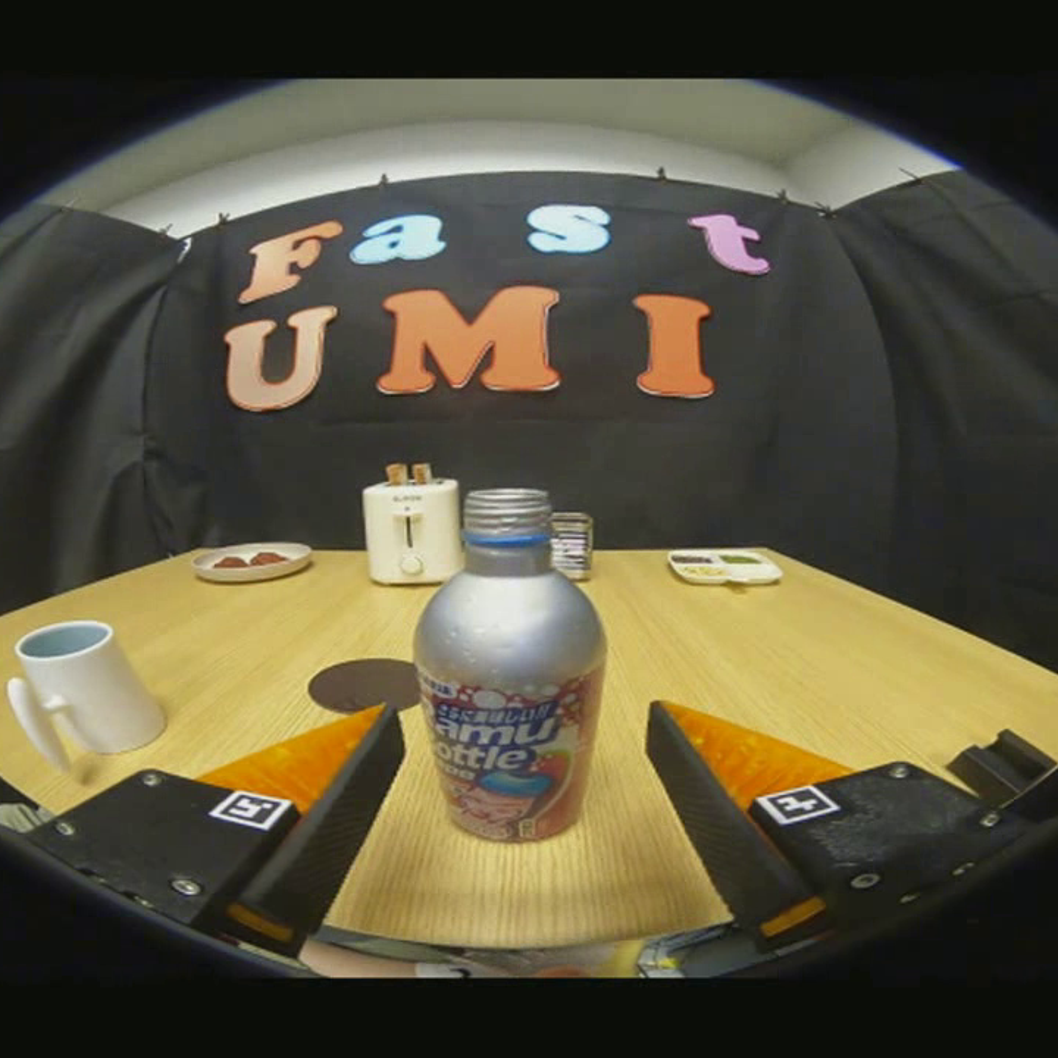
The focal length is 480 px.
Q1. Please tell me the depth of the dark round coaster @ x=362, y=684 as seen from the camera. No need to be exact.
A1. Approx. 37 centimeters.

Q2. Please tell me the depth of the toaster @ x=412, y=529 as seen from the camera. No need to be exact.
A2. Approx. 61 centimeters.

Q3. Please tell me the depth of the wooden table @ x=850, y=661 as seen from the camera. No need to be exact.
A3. Approx. 36 centimeters.

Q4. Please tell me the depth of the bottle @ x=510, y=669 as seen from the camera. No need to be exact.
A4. Approx. 15 centimeters.

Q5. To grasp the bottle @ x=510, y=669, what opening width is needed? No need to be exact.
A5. Approx. 7 centimeters.

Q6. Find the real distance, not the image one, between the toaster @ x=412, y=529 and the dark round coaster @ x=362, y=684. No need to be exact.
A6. Approx. 29 centimeters.

